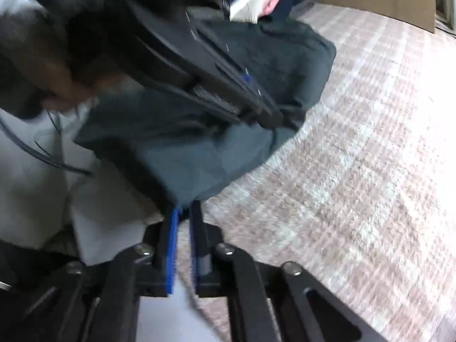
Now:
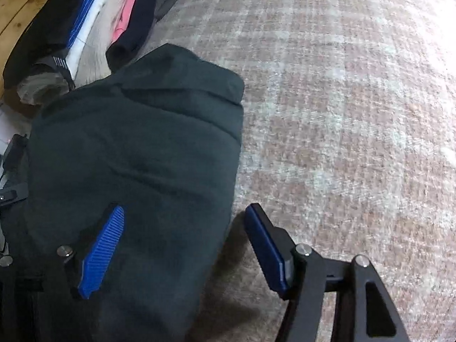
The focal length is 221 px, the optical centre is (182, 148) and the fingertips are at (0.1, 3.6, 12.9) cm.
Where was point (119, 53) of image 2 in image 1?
[263, 22]
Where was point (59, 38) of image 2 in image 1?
out of view
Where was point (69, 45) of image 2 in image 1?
out of view
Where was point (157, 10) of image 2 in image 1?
[291, 13]
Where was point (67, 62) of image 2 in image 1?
[230, 7]
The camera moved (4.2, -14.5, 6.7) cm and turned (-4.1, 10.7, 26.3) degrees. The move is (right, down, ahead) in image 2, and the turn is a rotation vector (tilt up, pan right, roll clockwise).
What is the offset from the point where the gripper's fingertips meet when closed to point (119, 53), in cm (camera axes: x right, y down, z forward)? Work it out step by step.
Match in image 1: (263, 22)
Lens distortion: too large to triangulate
Depth: about 23.1 cm
Right of the camera: about -7.3 cm
Down from the camera: about -11.0 cm
Offset = (right, down, depth) - fingertips = (-7.3, -11.0, 23.1) - (0.1, 3.6, 12.9) = (-7.4, -14.6, 10.2) cm
Between the fingers? no
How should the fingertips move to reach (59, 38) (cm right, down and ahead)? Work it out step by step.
Match in image 1: out of view, so can't triangulate
Depth: about 19.9 cm
Right of the camera: about -13.9 cm
Down from the camera: about -12.4 cm
Offset = (right, down, depth) - fingertips = (-13.9, -12.4, 19.9) - (0.1, 3.6, 12.9) = (-14.0, -16.0, 7.0) cm
Between the fingers? no
